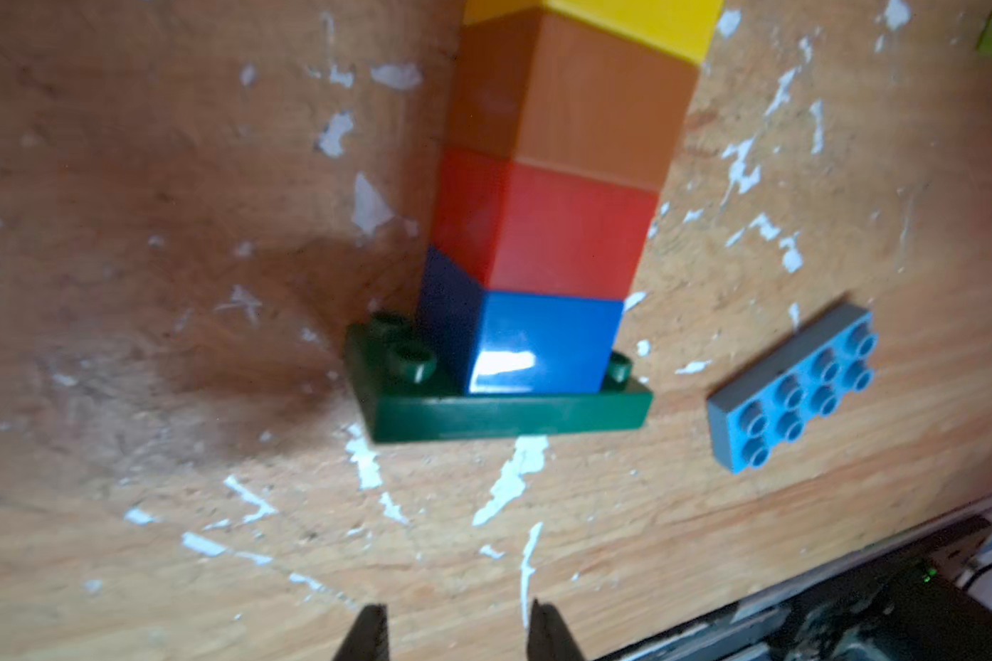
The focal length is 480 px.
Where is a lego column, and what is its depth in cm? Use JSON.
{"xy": [588, 20], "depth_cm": 7.1}
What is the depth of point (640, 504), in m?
0.180
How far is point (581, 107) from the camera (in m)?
0.076
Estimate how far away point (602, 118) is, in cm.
7.8
